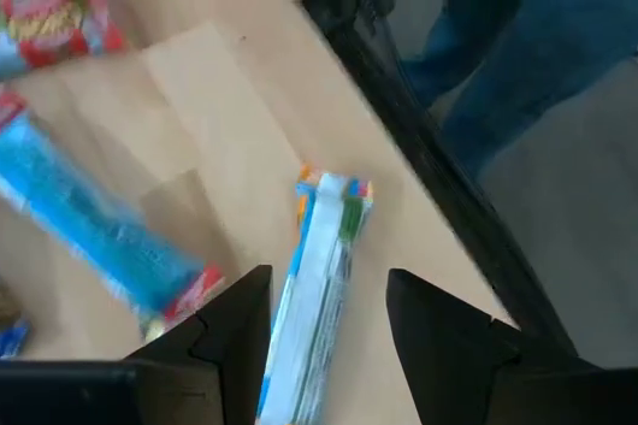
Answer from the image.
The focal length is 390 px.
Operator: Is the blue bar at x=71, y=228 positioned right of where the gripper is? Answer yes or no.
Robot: no
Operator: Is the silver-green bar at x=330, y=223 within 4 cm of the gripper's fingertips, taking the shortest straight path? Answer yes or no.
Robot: no
